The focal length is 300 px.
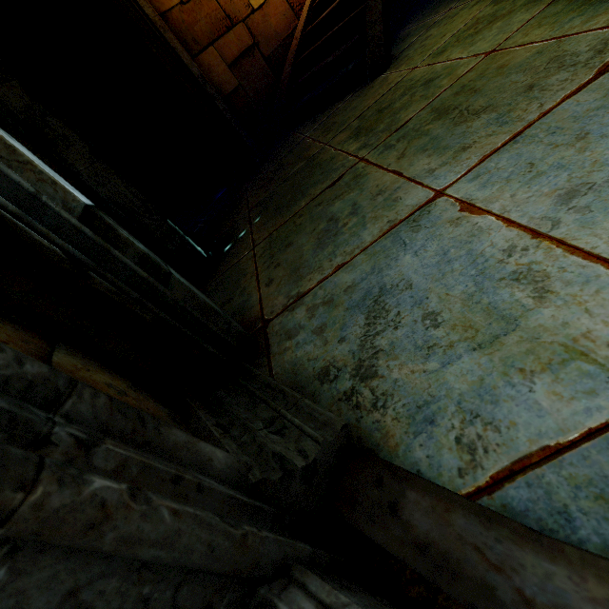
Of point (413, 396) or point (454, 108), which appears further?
point (454, 108)

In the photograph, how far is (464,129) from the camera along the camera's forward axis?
5.60 ft

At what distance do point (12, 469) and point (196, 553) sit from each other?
282 mm

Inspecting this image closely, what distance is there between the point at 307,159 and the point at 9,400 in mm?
3468

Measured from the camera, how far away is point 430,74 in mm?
2660

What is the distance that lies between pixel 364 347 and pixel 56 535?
95 centimetres

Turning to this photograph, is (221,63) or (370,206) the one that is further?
(221,63)

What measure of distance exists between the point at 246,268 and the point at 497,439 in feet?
6.59

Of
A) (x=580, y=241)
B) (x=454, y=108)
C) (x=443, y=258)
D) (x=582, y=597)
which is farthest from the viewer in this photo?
(x=454, y=108)

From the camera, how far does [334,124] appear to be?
12.0 feet

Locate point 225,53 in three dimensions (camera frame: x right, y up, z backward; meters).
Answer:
(-1.32, 4.23, -5.14)

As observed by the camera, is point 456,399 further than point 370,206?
No

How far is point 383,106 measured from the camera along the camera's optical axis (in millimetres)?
2932

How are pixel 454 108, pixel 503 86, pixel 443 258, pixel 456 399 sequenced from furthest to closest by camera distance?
pixel 454 108
pixel 503 86
pixel 443 258
pixel 456 399

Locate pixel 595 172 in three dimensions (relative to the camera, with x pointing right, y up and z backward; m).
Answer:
(0.97, 0.44, -1.01)

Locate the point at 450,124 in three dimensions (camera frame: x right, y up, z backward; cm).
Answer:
(89, 110, -185)

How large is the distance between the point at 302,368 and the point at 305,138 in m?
3.82

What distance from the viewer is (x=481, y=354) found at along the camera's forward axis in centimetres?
86

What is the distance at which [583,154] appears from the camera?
1090 millimetres

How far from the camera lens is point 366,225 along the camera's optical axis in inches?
67.1

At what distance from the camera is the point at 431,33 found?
356 centimetres

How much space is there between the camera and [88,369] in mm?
892

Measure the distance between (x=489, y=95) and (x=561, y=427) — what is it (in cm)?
194
